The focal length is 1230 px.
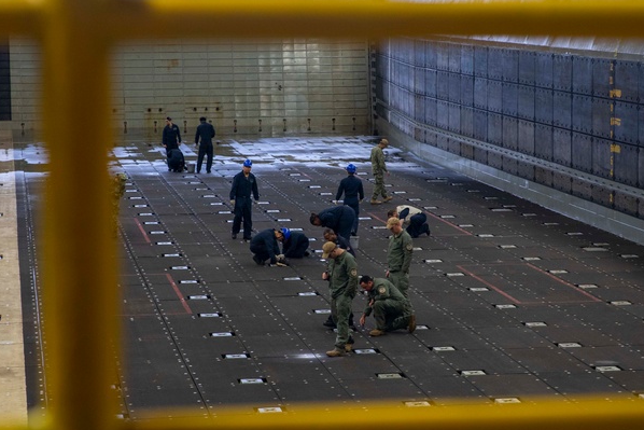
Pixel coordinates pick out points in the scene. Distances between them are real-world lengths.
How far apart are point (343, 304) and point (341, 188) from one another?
789cm

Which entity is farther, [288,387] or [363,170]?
[363,170]

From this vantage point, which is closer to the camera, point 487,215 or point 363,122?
point 487,215

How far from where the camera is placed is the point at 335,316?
53.3 ft

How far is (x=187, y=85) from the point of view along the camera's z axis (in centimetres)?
4432

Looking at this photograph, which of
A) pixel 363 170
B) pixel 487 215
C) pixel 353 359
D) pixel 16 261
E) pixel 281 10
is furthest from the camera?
pixel 363 170

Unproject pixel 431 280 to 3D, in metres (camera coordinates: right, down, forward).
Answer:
(1.78, 1.07, 19.96)

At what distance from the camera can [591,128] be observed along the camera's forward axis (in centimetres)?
2494

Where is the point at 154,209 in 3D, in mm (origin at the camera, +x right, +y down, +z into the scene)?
(-3713, -121, 27353)

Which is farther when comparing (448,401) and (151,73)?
(151,73)

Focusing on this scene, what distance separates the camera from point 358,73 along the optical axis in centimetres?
4467

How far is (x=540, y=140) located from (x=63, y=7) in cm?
2648

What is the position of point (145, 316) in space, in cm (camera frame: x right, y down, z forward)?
(-255, 146, 1788)

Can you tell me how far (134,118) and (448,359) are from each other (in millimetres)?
30434

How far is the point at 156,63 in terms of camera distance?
4361 cm

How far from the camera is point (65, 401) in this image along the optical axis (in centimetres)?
185

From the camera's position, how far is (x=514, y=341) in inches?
636

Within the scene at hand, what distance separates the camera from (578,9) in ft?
6.12

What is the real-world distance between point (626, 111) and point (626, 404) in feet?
72.2

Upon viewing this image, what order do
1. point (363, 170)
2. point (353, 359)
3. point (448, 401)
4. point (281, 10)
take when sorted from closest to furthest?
point (281, 10)
point (448, 401)
point (353, 359)
point (363, 170)

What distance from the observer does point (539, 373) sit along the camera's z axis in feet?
48.1

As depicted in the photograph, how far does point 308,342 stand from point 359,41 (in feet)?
47.6

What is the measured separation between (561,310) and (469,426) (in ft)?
53.0
